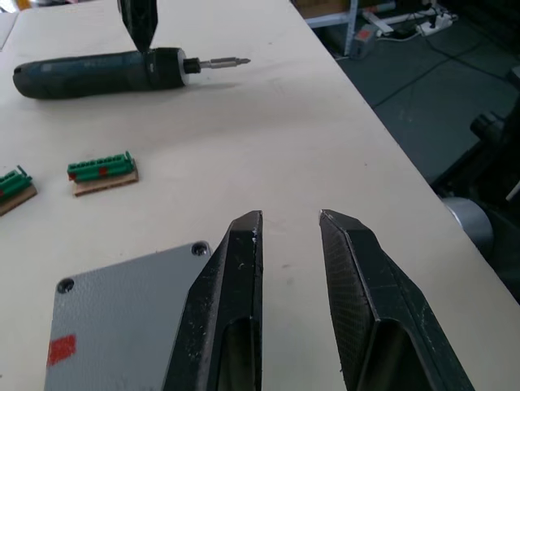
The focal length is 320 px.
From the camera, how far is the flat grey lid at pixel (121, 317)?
13.5 centimetres
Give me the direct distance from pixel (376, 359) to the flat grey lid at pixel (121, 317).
11.1 centimetres
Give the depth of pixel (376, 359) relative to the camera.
6.2 centimetres
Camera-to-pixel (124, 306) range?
13.8 centimetres
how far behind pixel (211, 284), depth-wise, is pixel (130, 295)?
7.4 centimetres
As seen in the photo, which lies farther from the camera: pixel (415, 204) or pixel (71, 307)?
pixel (415, 204)
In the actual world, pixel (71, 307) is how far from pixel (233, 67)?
29.5 centimetres
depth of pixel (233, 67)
35.7 centimetres
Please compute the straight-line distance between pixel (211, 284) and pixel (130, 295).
9.1 centimetres
